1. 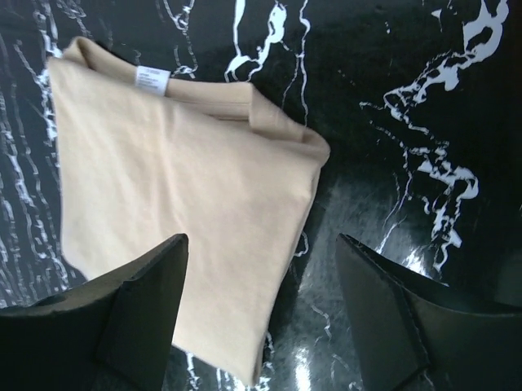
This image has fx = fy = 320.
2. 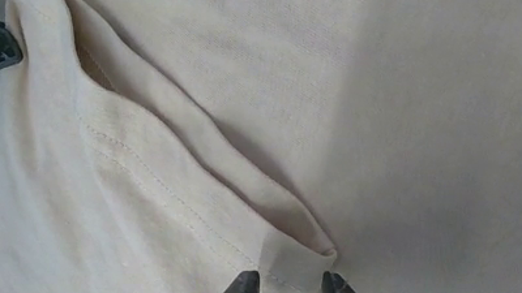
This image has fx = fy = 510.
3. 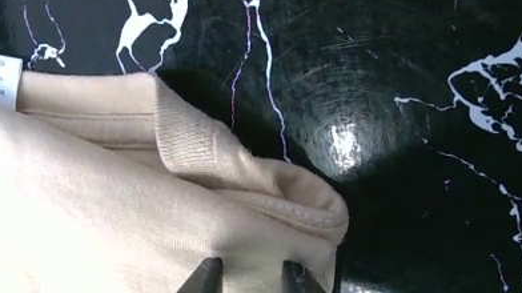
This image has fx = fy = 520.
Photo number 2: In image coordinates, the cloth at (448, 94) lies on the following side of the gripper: right.
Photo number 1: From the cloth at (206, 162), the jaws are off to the right as seen in the photo.
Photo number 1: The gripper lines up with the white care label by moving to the left.
